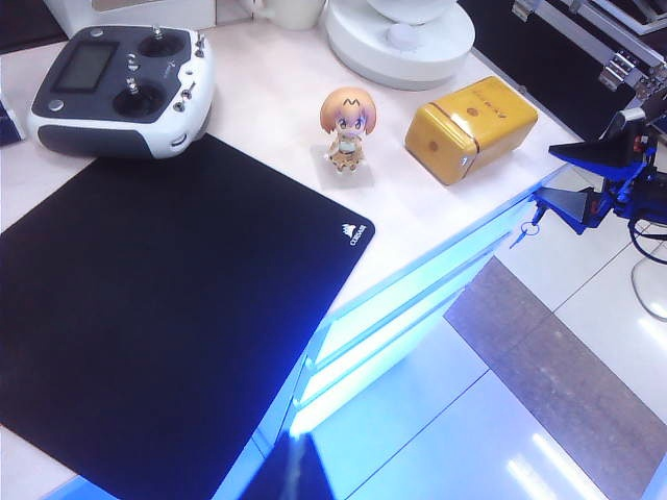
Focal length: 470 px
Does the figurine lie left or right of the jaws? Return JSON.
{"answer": "right"}

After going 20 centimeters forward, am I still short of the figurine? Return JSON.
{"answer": true}

